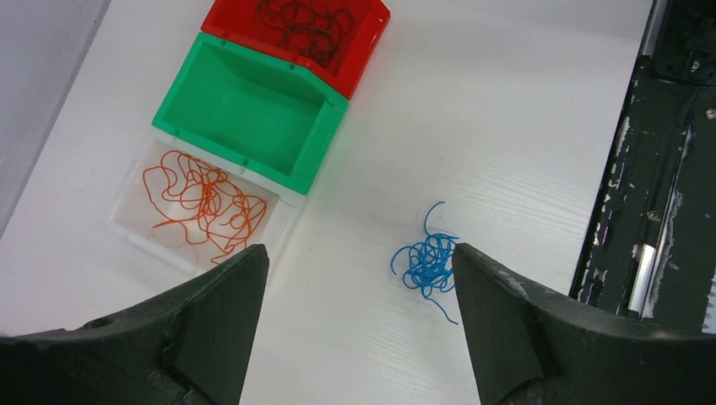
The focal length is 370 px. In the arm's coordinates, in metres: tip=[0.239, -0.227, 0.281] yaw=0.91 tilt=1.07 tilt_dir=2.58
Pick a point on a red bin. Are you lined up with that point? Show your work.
Red bin: pixel (317, 33)
Where the gripper would land if lowered vertically: (405, 262)
Gap right in the picture ≈ -0.102 m
Gap up in the picture ≈ 0.291 m
Picture right, in the arm's axes = (cos(yaw), sin(yaw)) = (cos(0.91), sin(0.91)) = (0.614, 0.790)
Picture up, in the arm's axes = (-sin(yaw), cos(yaw)) = (-0.790, 0.614)
Move = gap right × picture right + gap up × picture up = -0.102 × (0.614, 0.790) + 0.291 × (-0.790, 0.614) = (-0.293, 0.098) m
Goal = tip + move = (0.239, -0.227) + (-0.293, 0.098) = (-0.054, -0.129) m
Length of the move = √((-0.293)² + 0.098²) = 0.309 m
Lined up (within 0.02 m)? 0.309 ≥ 0.02, so no
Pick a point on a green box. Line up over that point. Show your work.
Green box: pixel (249, 107)
Where the gripper would land if lowered vertically: (405, 262)
Gap right in the picture ≈ -0.192 m
Gap up in the picture ≈ 0.199 m
Picture right, in the arm's axes = (cos(yaw), sin(yaw)) = (cos(0.91), sin(0.91)) = (0.614, 0.790)
Picture up, in the arm's axes = (-sin(yaw), cos(yaw)) = (-0.790, 0.614)
Move = gap right × picture right + gap up × picture up = -0.192 × (0.614, 0.790) + 0.199 × (-0.790, 0.614) = (-0.275, -0.029) m
Goal = tip + move = (0.239, -0.227) + (-0.275, -0.029) = (-0.036, -0.256) m
Length of the move = √((-0.275)² + (-0.029)²) = 0.277 m
Lined up before the move (within 0.02 m)? 0.277 ≥ 0.02, so no
